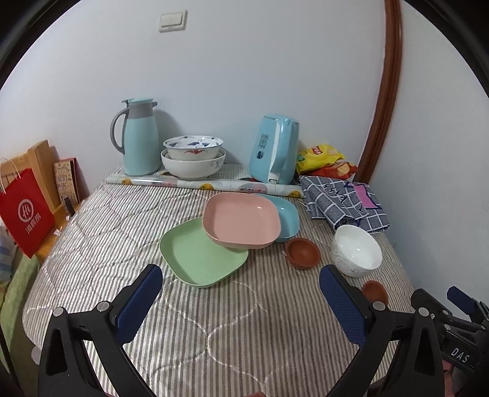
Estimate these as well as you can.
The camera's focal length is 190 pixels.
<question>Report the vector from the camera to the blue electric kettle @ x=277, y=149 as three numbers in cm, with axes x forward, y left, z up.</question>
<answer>(44.0, -8.9, 15.5)</answer>
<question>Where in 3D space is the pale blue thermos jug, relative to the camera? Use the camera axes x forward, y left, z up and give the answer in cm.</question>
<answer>(47.7, 30.1, 19.1)</answer>
